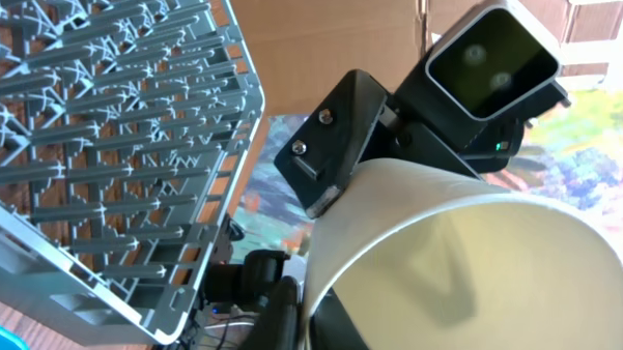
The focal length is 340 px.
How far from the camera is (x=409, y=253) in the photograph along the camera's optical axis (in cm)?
14.2

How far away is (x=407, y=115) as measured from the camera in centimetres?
18.0

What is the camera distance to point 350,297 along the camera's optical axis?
139 millimetres

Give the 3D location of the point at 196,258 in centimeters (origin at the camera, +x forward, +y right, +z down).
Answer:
(46.5, -16.0, 11.6)

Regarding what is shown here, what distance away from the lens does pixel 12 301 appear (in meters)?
0.290

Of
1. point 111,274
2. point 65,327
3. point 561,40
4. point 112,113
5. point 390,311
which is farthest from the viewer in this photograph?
point 561,40

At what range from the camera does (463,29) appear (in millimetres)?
149

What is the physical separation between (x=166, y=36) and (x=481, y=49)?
1.393 feet

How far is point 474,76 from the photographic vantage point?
158mm

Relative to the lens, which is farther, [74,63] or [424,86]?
[74,63]

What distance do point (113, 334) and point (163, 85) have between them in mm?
341

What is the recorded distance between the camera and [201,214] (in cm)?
51.0

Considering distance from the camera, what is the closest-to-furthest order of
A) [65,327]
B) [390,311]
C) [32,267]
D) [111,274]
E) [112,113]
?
[390,311], [32,267], [65,327], [111,274], [112,113]

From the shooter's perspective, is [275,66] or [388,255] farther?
[275,66]

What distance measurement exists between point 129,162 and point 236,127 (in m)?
0.231

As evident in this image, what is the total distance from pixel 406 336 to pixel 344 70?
0.792 meters

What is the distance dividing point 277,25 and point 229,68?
0.767ft

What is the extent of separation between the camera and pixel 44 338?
32.4 cm

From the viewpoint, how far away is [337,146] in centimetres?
14.9

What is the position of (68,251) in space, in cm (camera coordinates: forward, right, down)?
(34.0, -25.1, 7.9)

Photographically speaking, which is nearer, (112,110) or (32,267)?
(32,267)

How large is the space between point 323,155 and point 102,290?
0.802ft

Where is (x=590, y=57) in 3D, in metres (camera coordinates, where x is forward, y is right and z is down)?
(0.777, 0.641, -0.271)
